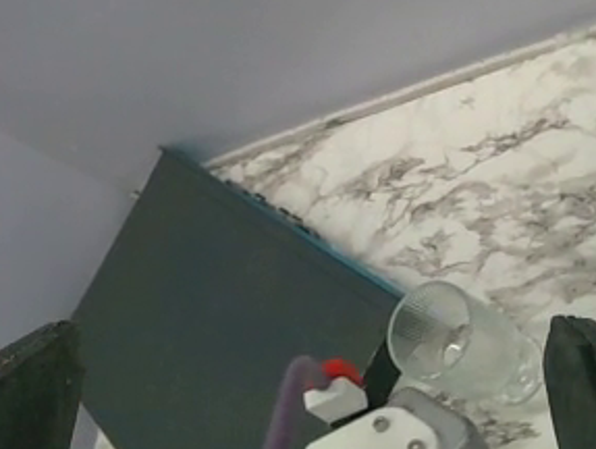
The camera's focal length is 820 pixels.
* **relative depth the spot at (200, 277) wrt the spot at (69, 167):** -21.1 cm
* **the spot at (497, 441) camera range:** 59.7 cm
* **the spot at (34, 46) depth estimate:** 83.0 cm
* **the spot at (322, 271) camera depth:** 72.5 cm
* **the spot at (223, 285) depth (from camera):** 81.5 cm
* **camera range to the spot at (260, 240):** 80.0 cm
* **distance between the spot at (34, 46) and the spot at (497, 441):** 58.2 cm
